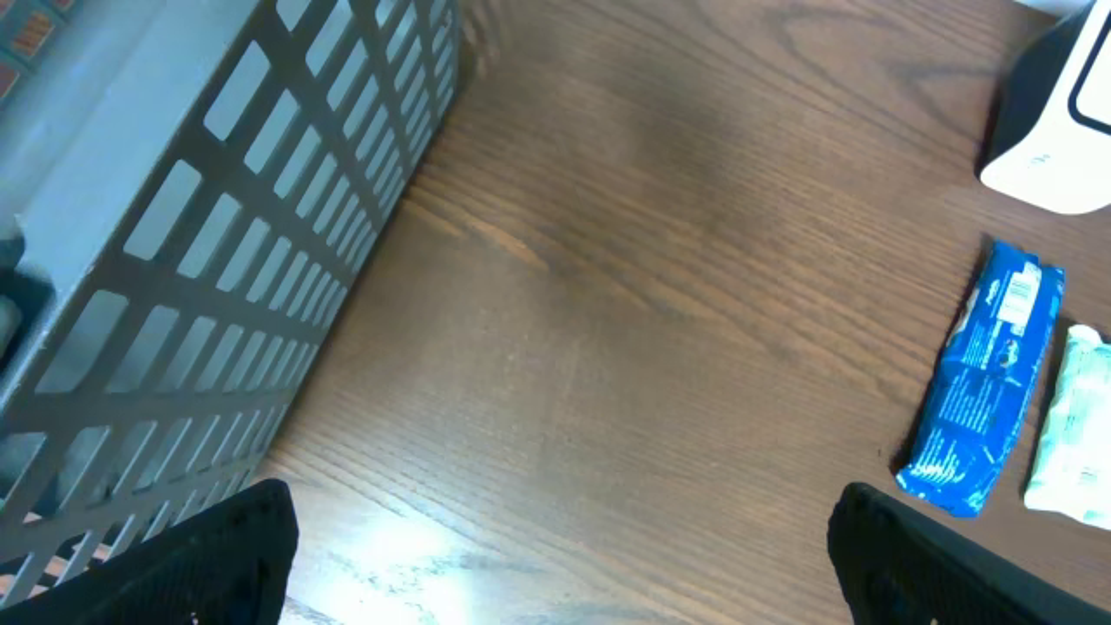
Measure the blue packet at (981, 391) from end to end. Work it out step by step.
Real size ~ 19.1 cm
Edge pixels: (939, 506), (1032, 255)
Apparent size = sqrt((1032 - 939)**2 + (506 - 255)**2) = 268 px
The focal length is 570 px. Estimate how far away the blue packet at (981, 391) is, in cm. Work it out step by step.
Depth = focal length * real size / apparent size = 570 * 19.1 / 268 = 40.6 cm
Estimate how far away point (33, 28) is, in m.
0.33
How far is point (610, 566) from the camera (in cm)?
35.6
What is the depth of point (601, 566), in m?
0.36
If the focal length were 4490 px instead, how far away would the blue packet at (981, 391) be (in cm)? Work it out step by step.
Depth = focal length * real size / apparent size = 4490 * 19.1 / 268 = 320.0 cm
